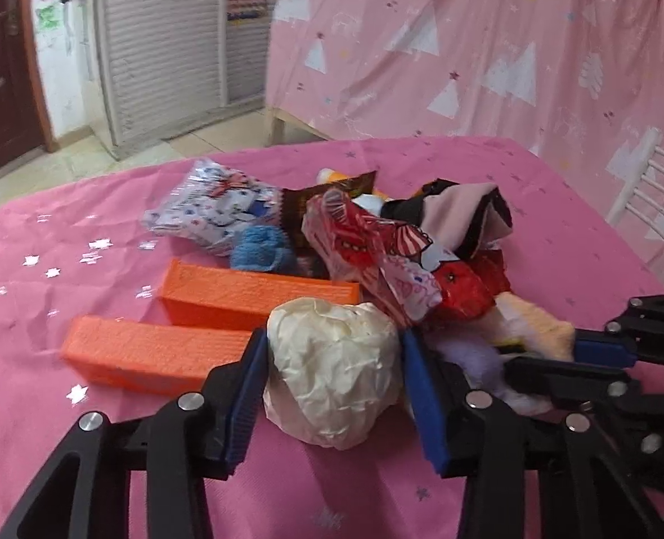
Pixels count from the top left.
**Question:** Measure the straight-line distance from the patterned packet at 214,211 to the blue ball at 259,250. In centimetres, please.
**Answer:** about 4.3 cm

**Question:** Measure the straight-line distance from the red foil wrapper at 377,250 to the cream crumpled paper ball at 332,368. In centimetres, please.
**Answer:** about 4.4 cm

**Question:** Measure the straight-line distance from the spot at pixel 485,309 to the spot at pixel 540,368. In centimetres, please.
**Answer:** about 3.2 cm

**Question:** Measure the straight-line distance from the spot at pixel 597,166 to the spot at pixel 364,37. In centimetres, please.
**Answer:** about 97.2 cm

